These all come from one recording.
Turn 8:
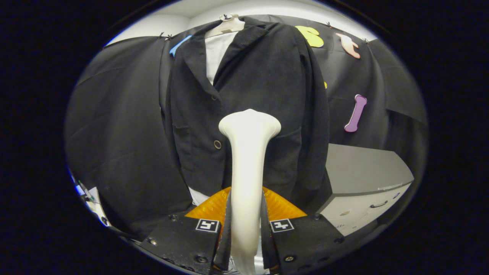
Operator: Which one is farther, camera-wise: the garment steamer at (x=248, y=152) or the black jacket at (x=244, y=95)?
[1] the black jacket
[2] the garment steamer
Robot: 1
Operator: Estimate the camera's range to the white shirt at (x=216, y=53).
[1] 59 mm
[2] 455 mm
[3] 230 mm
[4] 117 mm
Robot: 3
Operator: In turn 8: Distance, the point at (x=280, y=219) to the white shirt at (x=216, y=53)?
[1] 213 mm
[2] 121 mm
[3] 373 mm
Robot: 3
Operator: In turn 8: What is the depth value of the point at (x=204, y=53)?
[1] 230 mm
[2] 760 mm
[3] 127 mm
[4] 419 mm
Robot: 1
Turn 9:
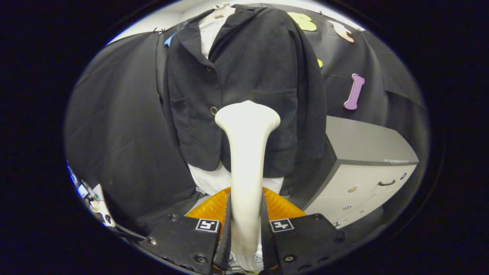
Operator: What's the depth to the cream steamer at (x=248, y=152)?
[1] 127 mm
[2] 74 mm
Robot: 1
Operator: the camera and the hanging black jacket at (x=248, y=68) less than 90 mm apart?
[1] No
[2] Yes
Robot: 1
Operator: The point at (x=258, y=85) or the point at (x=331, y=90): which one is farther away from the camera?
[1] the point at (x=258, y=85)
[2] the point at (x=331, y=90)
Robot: 2
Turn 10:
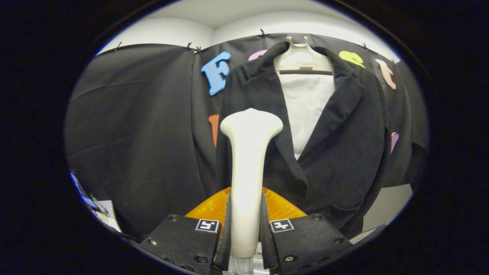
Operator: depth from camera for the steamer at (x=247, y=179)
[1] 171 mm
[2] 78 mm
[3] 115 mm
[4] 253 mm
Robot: 3
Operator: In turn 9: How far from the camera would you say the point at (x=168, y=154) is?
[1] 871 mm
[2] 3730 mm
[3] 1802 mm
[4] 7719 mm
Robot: 1
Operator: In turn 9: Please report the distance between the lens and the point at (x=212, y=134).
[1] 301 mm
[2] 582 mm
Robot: 1
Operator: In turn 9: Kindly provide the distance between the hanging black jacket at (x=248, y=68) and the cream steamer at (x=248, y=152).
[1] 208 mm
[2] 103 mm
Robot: 1
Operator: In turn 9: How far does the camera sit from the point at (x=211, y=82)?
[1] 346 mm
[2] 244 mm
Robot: 2
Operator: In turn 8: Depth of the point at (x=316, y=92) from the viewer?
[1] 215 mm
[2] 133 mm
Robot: 1
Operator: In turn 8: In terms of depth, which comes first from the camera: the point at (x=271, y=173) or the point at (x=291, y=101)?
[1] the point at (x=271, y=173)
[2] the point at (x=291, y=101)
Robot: 2
